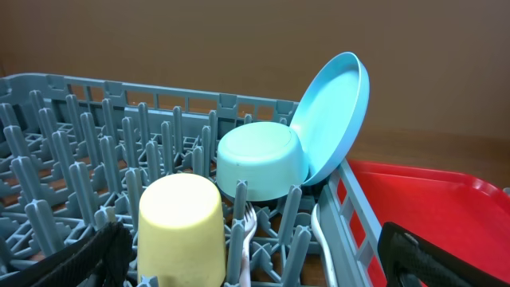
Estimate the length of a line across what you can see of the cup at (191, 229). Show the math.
Actual size ≈ 5.8 cm
Endpoints: (138, 229), (223, 229)
Size in the image = 223 − 138 = 85 px
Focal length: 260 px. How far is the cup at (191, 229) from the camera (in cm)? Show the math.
Depth = focal length × actual size / size in the image = 260 × 5.8 / 85 = 17.7 cm
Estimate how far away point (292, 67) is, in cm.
58.2
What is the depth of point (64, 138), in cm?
28.6
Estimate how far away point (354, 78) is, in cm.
31.9
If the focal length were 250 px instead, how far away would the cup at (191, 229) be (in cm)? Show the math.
Depth = focal length × actual size / size in the image = 250 × 5.8 / 85 = 17.1 cm
